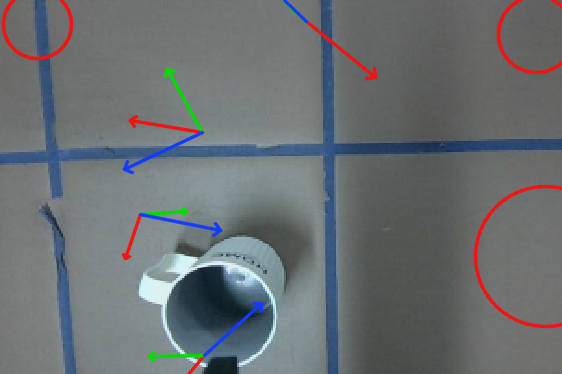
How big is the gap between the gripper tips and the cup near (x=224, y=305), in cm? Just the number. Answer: 36.4
